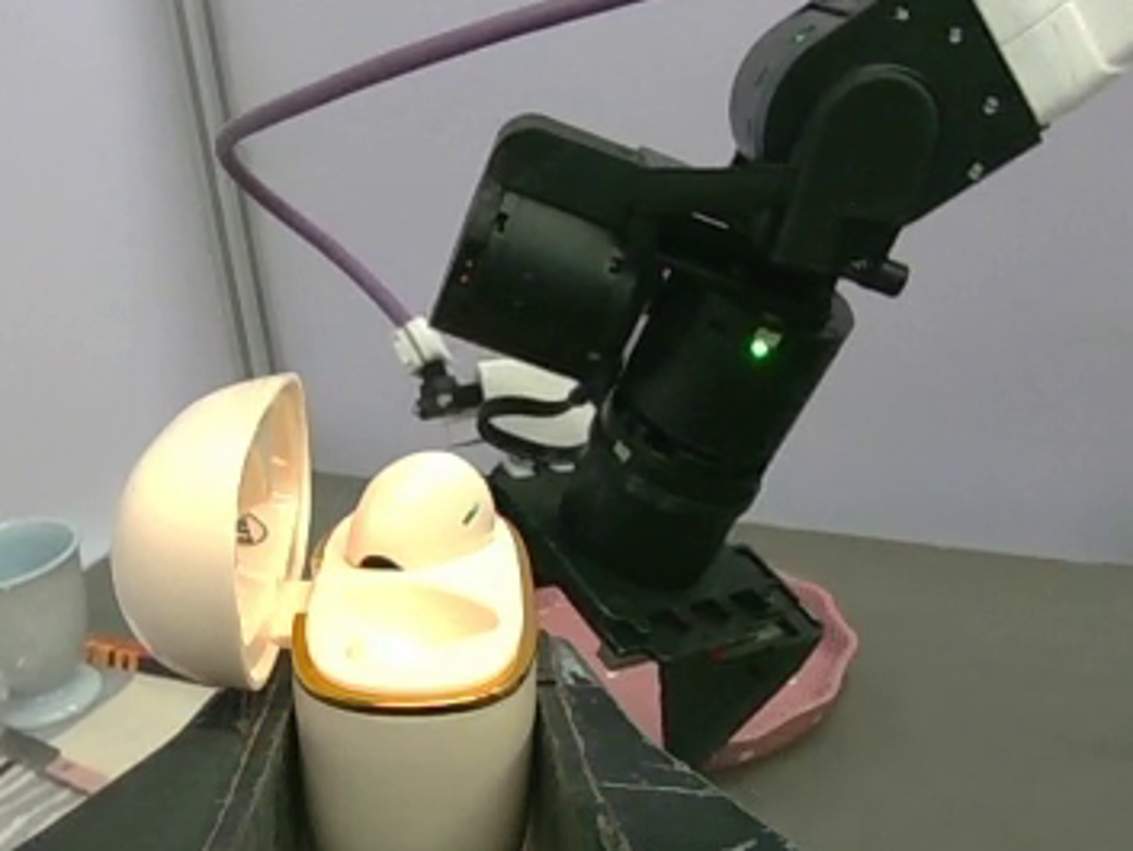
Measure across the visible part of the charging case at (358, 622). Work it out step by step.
Actual span ~ 5.3 cm
Edges: (195, 406), (521, 836)
Apparent span = sqrt((521 - 195)**2 + (836 - 406)**2) = 540 px
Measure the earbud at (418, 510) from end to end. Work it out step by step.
Actual span ~ 1.4 cm
Edges: (357, 510), (492, 510)
Apparent span = 492 - 357 = 135 px
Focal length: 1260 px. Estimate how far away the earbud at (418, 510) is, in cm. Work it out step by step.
Depth = focal length * actual span / apparent span = 1260 * 1.4 / 135 = 13.1 cm
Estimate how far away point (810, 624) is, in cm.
46.5
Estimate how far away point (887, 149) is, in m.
0.32
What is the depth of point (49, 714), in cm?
69.5
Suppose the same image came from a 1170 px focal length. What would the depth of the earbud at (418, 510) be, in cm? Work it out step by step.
Depth = focal length * actual span / apparent span = 1170 * 1.4 / 135 = 12.1 cm
